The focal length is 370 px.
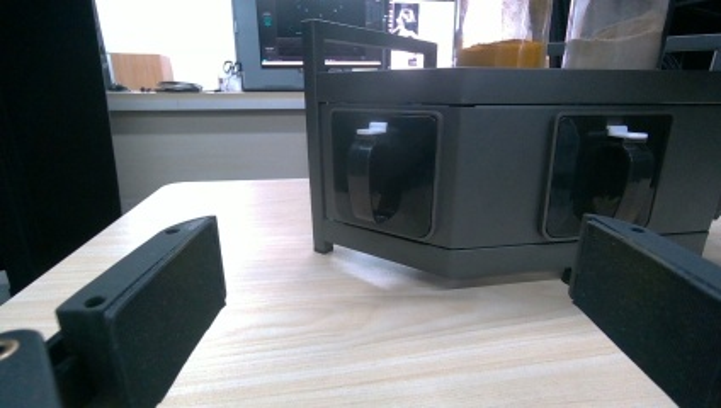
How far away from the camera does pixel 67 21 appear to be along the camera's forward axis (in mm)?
1067

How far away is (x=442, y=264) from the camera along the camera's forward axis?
23.0cm

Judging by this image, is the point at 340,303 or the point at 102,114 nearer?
the point at 340,303

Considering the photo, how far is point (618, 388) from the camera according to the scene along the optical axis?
16.5cm

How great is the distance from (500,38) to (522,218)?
130mm

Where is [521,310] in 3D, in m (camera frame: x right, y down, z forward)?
(0.100, 0.066, 0.227)

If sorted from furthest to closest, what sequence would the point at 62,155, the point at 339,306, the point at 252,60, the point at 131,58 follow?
the point at 131,58, the point at 252,60, the point at 62,155, the point at 339,306

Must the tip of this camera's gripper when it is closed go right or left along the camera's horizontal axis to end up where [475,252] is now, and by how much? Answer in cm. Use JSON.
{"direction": "right", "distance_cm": 6.1}

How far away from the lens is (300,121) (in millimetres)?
1550

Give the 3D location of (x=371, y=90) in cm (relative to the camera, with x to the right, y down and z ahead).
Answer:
(0.8, -6.9, 22.6)

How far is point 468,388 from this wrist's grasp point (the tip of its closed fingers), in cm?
10.0

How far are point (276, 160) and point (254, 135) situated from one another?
0.138m

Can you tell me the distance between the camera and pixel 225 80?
1652mm

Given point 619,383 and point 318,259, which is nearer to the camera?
point 619,383

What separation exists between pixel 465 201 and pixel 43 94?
1363 millimetres

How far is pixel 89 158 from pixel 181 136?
0.370 m

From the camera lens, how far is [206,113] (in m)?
1.469

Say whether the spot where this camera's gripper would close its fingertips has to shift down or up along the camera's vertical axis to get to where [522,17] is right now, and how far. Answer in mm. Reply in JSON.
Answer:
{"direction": "up", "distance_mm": 133}

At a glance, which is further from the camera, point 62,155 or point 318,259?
point 62,155

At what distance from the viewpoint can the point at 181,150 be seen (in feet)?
4.900

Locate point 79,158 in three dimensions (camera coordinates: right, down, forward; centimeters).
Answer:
(-88.1, -14.2, 115.1)

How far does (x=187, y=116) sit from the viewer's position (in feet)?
4.789

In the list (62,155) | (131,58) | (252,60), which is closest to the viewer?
(62,155)

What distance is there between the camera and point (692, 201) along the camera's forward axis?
0.254 m

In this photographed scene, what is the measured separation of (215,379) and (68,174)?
1308 mm

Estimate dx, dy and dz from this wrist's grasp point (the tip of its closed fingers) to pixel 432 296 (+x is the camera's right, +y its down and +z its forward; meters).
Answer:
(0.037, 0.054, 0.129)

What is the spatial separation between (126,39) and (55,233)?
2944 millimetres
